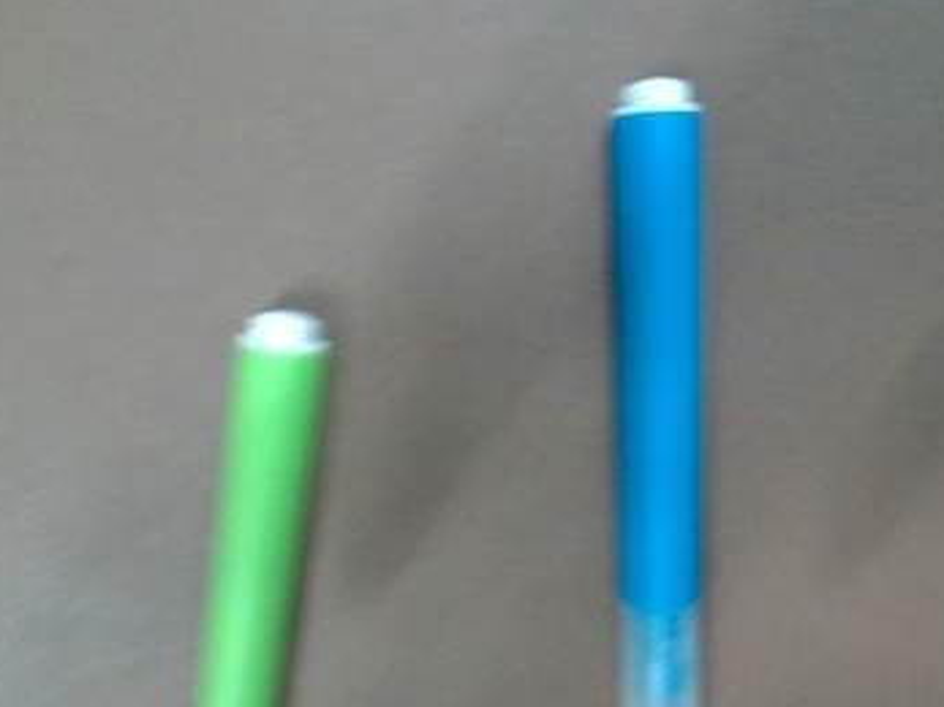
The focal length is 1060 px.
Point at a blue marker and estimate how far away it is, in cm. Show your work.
Location: (656, 123)
Endpoints: (619, 429), (701, 429)
Size in the image = 701 - 619 = 82 px
True size ~ 1.5 cm
Depth = focal length * true size / size in the image = 1060 * 1.5 / 82 = 19.4 cm
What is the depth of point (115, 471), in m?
0.202
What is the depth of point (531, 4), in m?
0.189
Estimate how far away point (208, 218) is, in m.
0.194
